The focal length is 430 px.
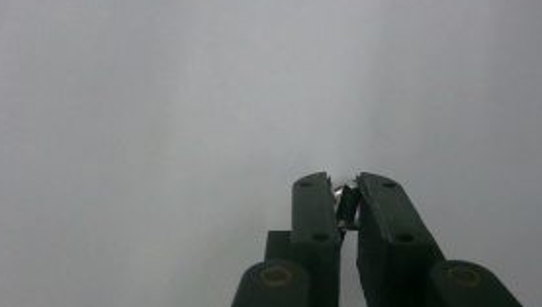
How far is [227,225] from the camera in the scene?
133 millimetres

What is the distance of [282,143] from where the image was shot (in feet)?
0.45

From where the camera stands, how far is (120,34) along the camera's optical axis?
149 millimetres

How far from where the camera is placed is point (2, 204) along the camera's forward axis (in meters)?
0.14

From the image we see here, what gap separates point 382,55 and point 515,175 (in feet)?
0.19

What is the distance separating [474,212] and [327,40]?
0.245 feet

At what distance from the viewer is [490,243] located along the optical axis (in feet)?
0.42

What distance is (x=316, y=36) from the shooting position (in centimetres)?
14.5

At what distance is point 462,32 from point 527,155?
0.05 meters

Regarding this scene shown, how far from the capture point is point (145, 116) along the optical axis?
0.14 m

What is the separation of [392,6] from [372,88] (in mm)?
31

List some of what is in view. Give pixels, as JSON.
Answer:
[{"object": "small silver screw", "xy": [345, 202]}]

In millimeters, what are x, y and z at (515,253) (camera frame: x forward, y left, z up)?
(127, -78, -32)

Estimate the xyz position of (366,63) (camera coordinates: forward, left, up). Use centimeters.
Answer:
(14.2, -3.2, 3.0)

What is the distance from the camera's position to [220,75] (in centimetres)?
14.4
